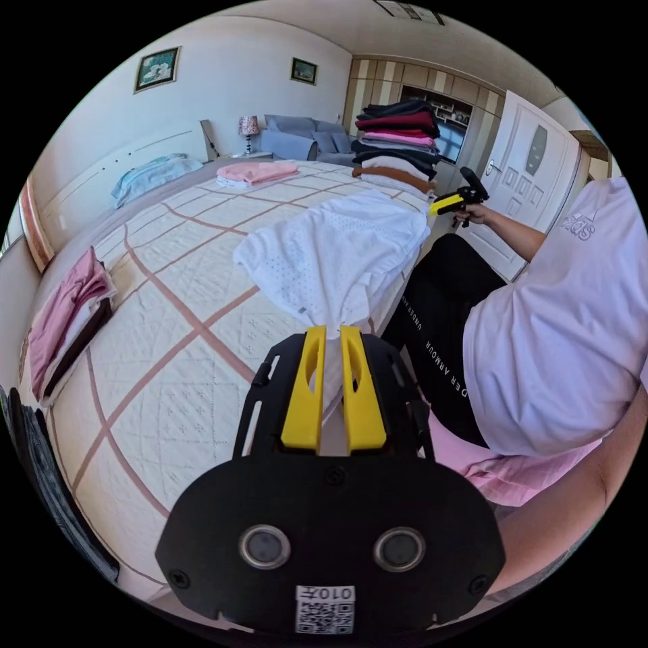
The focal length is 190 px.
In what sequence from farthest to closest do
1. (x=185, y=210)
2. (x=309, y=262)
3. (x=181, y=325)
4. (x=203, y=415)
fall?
1. (x=185, y=210)
2. (x=309, y=262)
3. (x=181, y=325)
4. (x=203, y=415)

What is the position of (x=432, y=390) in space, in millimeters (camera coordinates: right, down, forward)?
(265, 148, 420)

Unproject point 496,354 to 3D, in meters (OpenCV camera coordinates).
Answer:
(0.307, 0.042, 0.259)

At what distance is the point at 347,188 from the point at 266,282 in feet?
2.25

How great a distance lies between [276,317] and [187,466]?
229 millimetres

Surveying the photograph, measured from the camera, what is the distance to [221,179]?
643 mm

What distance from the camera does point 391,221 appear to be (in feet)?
1.61

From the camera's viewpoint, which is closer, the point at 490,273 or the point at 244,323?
the point at 244,323

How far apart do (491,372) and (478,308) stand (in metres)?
0.18

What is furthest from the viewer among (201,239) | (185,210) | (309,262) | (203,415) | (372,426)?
(185,210)

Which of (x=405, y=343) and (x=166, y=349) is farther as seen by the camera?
(x=405, y=343)

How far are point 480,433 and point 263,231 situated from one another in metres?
0.59

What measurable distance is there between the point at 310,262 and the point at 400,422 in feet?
0.95

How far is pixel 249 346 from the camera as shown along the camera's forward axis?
0.766 ft

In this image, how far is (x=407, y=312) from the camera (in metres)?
0.57

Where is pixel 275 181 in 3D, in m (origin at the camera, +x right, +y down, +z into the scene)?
(-0.228, -0.658, 0.658)

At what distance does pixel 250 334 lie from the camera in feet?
0.80

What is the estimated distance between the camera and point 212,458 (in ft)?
0.53

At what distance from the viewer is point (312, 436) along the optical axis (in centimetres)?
6.4

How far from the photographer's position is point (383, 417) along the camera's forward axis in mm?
69

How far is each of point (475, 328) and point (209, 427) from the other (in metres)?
0.50

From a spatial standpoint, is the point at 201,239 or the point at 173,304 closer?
the point at 173,304

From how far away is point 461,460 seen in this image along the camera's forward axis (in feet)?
1.23
